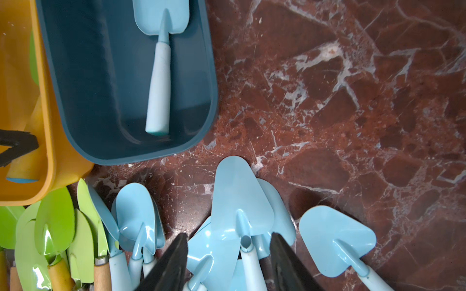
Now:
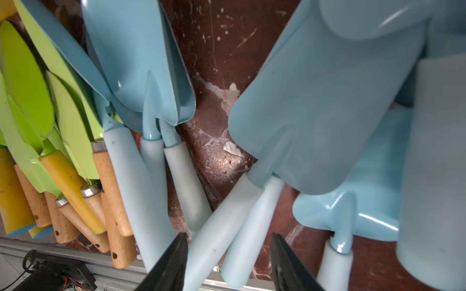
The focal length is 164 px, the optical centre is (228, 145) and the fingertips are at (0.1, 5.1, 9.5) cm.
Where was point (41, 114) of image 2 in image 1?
[64, 237]
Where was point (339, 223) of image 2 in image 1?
out of view
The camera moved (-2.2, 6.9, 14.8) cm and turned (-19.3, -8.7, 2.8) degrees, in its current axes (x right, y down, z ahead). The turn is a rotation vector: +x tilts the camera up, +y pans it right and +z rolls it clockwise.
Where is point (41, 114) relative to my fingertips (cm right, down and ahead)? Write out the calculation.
In image 1: (64, 237)
Lens distortion: small
Without the rotation = (64, 237) rotated by (19.3, 8.7, -2.8) degrees = (124, 173)
Disparity in x = 124 - 41 = 83 px
Pixels from centre = 124 - 228 = -104 px
Depth = (focal length * move right - pixels from centre * move ahead) / disparity = (164 * (-2.2) - (-104) * 14.8) / 83 = (-360.8 - (-1539.2)) / 83 = 1178.4 / 83 = 14.2 cm
Right of the camera = (x - centre x) * depth / focal length = (41 - 228) * 14.2 / 164 = -16.2 cm
Down from the camera = (y - centre y) * depth / focal length = (114 - 145) * 14.2 / 164 = -2.7 cm
From the fingertips = (right, down, depth) - fingertips = (-16.2, -2.7, 14.2) - (0.1, 5.1, 9.5) = (-16.3, -7.8, 4.7) cm
Between the fingers? no
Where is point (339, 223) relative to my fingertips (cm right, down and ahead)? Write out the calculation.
In image 1: out of view, so can't triangulate
Depth by eye ≈ 11.7 cm
Right of the camera ≈ 8.0 cm
Down from the camera ≈ 5.2 cm
From the fingertips = (right, down, depth) - fingertips = (8.0, 5.2, 11.7) - (0.1, 5.1, 9.5) = (7.9, 0.1, 2.2) cm
Between the fingers? no
